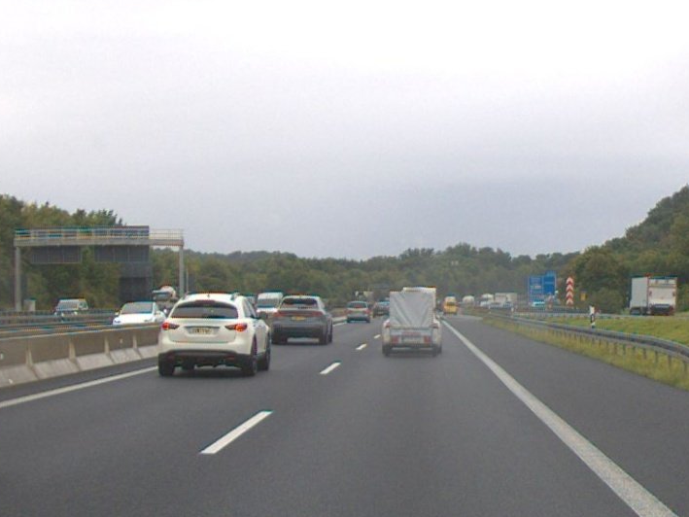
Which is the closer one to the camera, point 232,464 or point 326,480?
point 326,480

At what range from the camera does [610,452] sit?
16.1m

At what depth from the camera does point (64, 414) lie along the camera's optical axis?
21.4m

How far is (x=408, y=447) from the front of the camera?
16.5m

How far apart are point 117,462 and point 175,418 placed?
5516mm

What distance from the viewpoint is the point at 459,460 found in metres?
15.5

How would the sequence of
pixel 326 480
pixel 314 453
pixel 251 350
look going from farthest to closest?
pixel 251 350
pixel 314 453
pixel 326 480

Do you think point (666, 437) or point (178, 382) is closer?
point (666, 437)

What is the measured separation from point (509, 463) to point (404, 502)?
2972 millimetres

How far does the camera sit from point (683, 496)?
41.0 feet

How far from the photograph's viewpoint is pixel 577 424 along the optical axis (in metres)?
19.6

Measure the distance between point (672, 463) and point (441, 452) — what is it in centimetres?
247

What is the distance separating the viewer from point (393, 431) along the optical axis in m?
18.6

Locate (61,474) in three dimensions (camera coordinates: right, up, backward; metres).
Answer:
(-2.43, -1.78, -13.73)

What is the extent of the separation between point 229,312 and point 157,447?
48.1 feet

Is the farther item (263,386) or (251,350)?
(251,350)

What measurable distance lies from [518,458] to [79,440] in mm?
4997

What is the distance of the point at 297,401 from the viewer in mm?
24286

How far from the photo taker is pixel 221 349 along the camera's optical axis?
3106cm

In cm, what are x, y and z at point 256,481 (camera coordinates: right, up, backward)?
(-76, -182, -1348)

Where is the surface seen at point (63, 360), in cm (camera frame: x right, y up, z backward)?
(-551, -191, -3134)

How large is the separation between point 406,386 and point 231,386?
126 inches

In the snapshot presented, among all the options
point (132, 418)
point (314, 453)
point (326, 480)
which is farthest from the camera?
point (132, 418)
